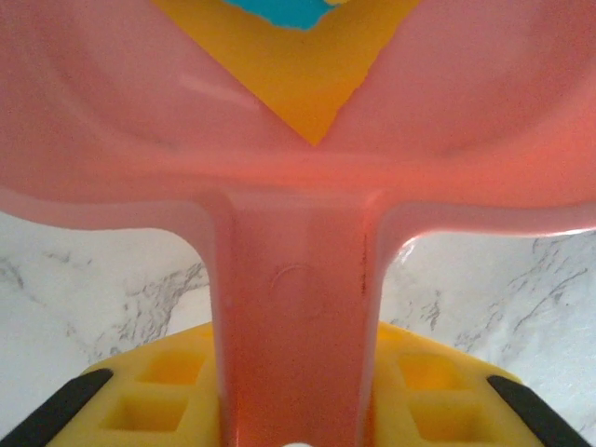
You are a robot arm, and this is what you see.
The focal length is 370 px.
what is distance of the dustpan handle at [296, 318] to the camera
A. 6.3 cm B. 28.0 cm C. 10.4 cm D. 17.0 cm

A.

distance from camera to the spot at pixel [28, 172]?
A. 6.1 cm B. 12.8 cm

A.

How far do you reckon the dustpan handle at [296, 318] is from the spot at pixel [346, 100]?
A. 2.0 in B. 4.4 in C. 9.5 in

A.

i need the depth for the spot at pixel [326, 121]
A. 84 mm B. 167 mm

A.

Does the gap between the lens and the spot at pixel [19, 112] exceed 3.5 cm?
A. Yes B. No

A.

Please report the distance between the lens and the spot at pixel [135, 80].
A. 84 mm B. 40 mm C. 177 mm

A.

